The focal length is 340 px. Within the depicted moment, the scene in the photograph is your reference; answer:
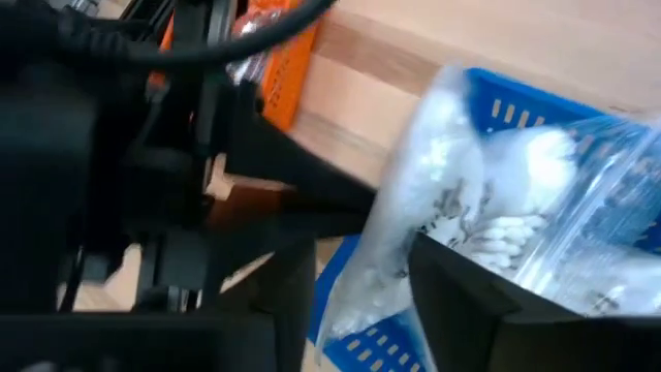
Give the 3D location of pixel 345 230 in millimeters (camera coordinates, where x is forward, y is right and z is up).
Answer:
(130, 6, -17)

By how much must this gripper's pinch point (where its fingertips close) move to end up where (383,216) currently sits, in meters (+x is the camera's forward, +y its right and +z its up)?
(0.018, 0.010, 0.008)

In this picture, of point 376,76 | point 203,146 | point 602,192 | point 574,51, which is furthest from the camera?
point 376,76

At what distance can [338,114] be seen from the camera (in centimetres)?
25.0

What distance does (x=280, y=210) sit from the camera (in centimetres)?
12.0

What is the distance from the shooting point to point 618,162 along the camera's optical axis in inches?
4.72

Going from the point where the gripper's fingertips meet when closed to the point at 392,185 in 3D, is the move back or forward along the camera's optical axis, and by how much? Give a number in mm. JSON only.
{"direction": "forward", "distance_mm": 20}

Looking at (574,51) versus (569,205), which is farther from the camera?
(574,51)

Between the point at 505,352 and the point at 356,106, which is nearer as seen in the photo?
the point at 505,352

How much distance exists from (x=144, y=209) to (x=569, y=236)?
0.469 ft

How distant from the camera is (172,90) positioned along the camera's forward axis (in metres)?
0.100

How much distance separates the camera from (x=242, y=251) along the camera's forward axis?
0.374 ft

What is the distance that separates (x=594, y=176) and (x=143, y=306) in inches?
6.79

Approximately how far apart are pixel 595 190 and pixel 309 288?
0.363ft

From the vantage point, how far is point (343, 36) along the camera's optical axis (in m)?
0.268

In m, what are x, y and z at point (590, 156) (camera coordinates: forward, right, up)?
(0.125, 0.098, 0.012)

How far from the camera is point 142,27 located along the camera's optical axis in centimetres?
34.7

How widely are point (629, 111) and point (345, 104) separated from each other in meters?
0.167

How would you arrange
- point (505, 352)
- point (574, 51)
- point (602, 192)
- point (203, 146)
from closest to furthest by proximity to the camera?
point (505, 352), point (203, 146), point (602, 192), point (574, 51)

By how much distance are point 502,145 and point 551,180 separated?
26mm

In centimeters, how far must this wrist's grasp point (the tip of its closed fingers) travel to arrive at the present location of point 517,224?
6.4

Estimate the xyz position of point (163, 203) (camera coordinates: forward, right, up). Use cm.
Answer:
(9.8, -4.9, -0.4)

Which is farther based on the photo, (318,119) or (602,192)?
(318,119)

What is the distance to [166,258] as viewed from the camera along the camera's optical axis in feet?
0.342

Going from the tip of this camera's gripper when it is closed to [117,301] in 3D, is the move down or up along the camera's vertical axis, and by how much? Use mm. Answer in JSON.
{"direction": "down", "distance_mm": 78}

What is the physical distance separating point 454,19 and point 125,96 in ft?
0.735

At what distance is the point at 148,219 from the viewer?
0.099 meters
